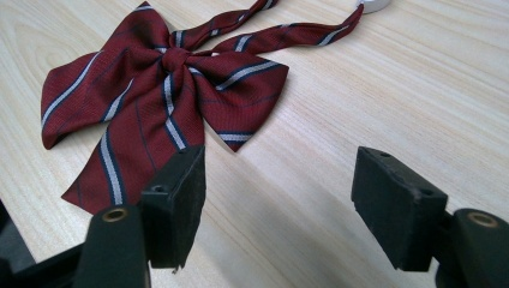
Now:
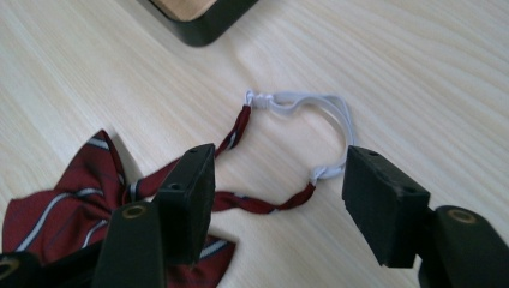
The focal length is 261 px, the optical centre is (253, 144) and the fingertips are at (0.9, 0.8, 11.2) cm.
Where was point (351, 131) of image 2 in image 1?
out of view
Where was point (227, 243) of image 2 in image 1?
[280, 64]
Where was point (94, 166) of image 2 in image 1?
[139, 27]
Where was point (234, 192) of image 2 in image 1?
[282, 24]
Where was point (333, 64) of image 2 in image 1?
out of view
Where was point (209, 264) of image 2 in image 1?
[261, 78]
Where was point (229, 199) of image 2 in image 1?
[277, 33]
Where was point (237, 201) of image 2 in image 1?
[284, 32]
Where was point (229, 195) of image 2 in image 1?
[276, 28]
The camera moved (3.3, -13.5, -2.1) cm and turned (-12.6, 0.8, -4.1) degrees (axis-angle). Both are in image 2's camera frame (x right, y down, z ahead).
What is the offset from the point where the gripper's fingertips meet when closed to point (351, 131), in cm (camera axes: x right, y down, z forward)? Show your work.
Same point in image 1: out of view, so can't triangulate
Depth ~ 17.3 cm
Right of the camera = (x - centre x) * depth / focal length = (351 - 253) * 17.3 / 261 = 6.5 cm
Down from the camera = (y - centre y) * depth / focal length = (131 - 144) * 17.3 / 261 = -0.9 cm
Offset = (right, down, depth) - fingertips = (6.5, -0.9, 17.3) - (0.9, 0.8, 11.2) = (5.6, -1.7, 6.1) cm
Between the fingers? no
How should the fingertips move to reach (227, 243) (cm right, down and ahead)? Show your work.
Same point in image 1: (280, 64)
Lens distortion: small
With the camera's turn undone = (280, 64) rotated by (12.6, -0.8, 4.1) degrees = (287, -2)
Parallax in y = -2 - 243 = -245 px
Pixels from centre = -2 - 144 = -146 px
Depth = (focal length * move down - pixels from centre * move ahead) / parallax = (261 * (-13.5) - (-146) * (-2.1)) / (-245) = (-3523.5 - 306.6) / (-245) = -3830.1 / (-245) = 15.6 cm
Right of the camera = (x - centre x) * depth / focal length = (227 - 253) * 15.6 / 261 = -1.6 cm
Down from the camera = (y - centre y) * depth / focal length = (243 - 144) * 15.6 / 261 = 5.9 cm
Offset = (right, down, depth) - fingertips = (-1.6, 5.9, 15.6) - (0.9, 0.8, 11.2) = (-2.5, 5.1, 4.4) cm
Between the fingers? no
